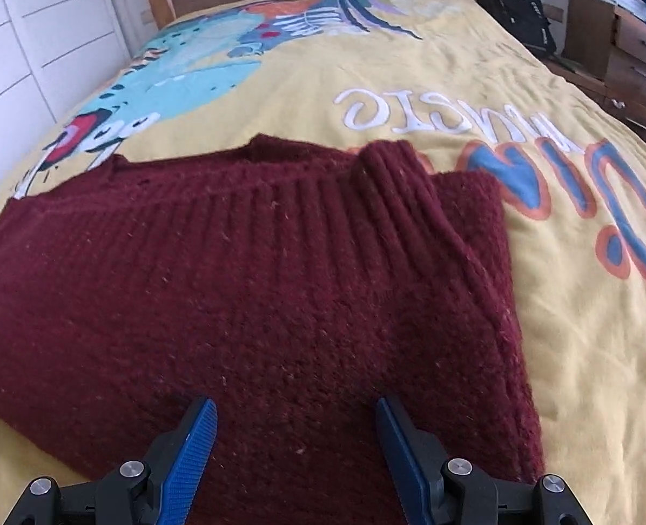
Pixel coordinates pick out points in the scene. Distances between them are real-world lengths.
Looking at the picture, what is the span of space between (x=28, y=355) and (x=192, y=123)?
30.9 centimetres

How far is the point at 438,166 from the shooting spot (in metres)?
0.242

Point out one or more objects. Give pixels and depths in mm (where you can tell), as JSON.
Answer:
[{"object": "black backpack", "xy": [516, 4]}, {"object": "ribbed cuff", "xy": [391, 183], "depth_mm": 168}]

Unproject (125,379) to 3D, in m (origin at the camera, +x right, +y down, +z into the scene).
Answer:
(-0.083, 0.047, 0.117)

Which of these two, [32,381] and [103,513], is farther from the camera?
[32,381]

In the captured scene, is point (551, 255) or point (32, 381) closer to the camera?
point (32, 381)

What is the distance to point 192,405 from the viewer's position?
9.7 cm

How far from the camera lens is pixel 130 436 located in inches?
4.05

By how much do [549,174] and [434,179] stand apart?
134 mm

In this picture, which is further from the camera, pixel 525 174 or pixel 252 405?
pixel 525 174

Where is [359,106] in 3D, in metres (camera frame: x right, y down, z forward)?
(0.040, -0.168, 0.330)

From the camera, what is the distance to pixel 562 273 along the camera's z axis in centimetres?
16.5

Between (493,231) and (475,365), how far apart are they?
9.2cm

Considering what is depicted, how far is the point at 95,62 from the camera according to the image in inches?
46.56

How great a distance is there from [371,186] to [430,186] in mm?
33

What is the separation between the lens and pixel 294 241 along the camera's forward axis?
158mm

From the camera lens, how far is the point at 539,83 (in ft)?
1.481

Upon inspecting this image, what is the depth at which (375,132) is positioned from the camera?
28.4cm
